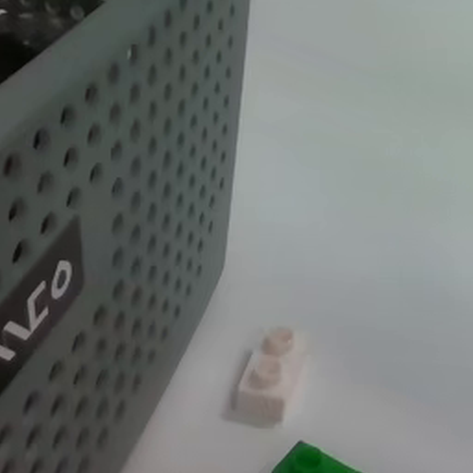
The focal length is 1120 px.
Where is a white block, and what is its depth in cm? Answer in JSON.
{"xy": [268, 387], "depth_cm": 35.1}
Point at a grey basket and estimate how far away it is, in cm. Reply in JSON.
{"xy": [0, 285], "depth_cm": 21.6}
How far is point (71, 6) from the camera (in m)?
0.397
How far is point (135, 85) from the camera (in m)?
0.258
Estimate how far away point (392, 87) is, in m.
0.535
